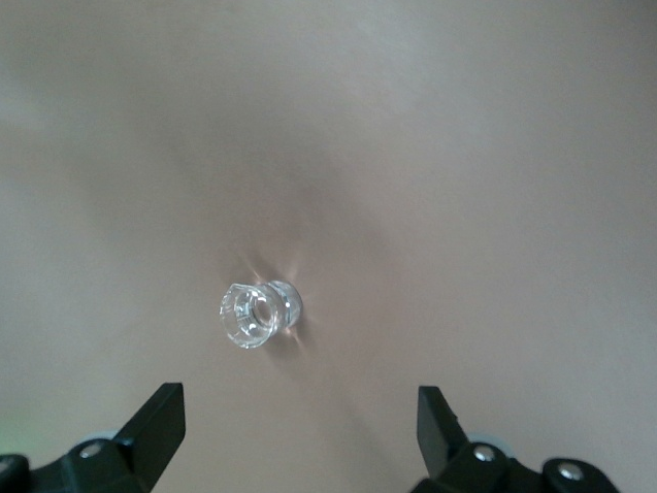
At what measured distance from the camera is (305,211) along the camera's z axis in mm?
352

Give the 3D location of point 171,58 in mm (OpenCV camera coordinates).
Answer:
(-156, -188, 396)

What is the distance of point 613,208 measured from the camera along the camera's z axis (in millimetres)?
277

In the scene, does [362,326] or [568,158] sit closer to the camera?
[568,158]

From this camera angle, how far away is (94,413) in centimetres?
43.9

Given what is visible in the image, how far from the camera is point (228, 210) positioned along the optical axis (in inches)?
14.89

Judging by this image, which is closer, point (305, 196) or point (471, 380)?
point (471, 380)

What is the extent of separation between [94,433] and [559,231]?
504 mm

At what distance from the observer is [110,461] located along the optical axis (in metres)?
0.10

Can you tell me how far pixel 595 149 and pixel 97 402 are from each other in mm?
530

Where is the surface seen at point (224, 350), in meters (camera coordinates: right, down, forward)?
(-0.100, 0.100, 0.383)

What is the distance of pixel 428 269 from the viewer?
1.047ft

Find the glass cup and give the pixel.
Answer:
[258,311]

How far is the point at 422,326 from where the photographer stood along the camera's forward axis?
0.32 m

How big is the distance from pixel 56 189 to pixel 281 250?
290mm

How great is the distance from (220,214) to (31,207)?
10.20 inches

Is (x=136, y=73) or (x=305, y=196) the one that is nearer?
(x=305, y=196)

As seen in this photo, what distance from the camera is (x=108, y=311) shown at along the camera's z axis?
0.43 metres
